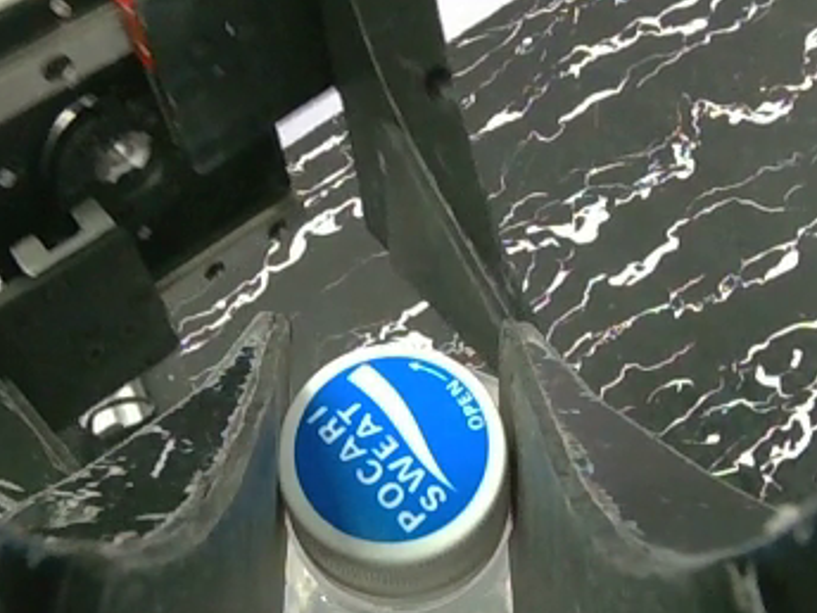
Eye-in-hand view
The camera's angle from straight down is 37°.
